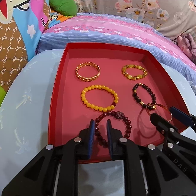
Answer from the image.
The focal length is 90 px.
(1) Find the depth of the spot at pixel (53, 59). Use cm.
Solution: 23.5
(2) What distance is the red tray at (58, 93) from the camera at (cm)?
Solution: 13.5
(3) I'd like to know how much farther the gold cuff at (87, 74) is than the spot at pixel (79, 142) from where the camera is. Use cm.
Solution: 13.2
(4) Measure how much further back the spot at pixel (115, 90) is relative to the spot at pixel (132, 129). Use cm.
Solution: 4.4
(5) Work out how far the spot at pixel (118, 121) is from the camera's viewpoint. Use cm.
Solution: 15.0
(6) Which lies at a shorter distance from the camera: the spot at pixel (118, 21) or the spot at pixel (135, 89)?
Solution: spot at pixel (135, 89)
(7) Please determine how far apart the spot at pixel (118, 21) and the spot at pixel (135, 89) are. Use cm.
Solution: 78.8
